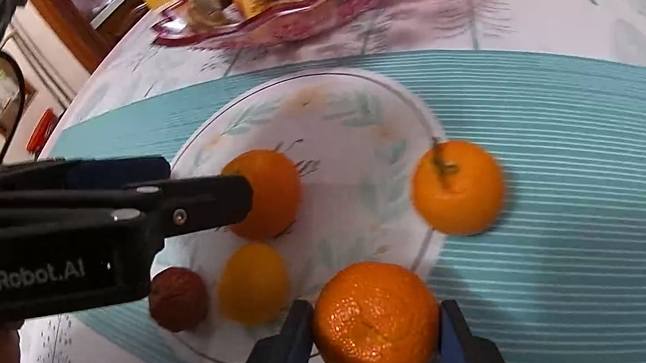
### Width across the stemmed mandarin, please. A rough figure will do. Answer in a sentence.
The real width of the stemmed mandarin is roughly 38 mm.

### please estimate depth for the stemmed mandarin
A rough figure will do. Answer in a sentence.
Along the camera's viewing axis, the stemmed mandarin is 122 mm out.

